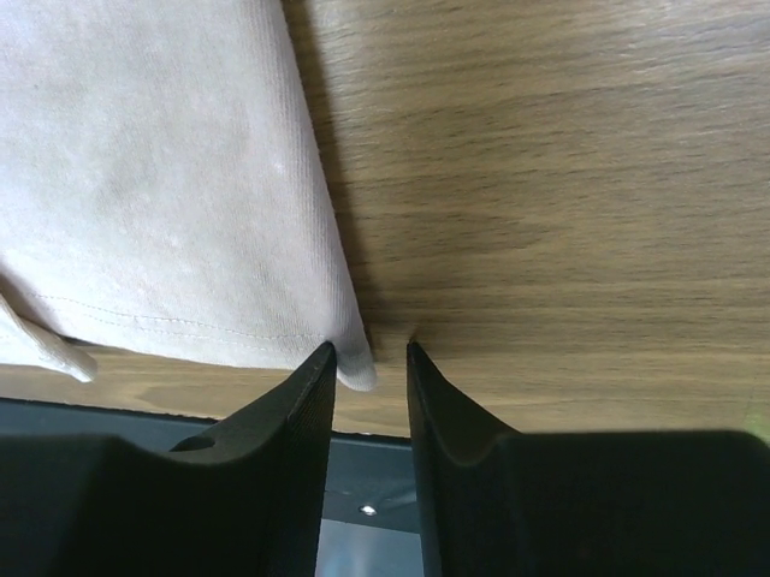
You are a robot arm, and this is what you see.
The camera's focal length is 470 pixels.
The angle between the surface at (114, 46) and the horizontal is 0 deg.
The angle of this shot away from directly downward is 50 deg.
